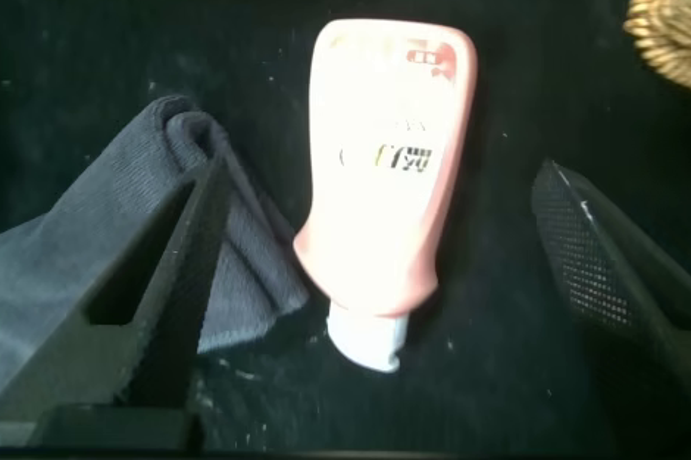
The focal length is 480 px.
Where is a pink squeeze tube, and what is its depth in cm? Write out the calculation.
Position in the image: (384, 218)
Endpoints: (355, 362), (400, 21)
Size in the image = √((400 - 355)² + (362 - 21)²) = 344 px
Physical size ≈ 11.5 cm
Distance = focal length × physical size / size in the image = 480 × 11.5 / 344 = 16.0 cm
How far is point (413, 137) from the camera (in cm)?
14.9
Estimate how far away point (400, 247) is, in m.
0.154
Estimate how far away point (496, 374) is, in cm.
17.6
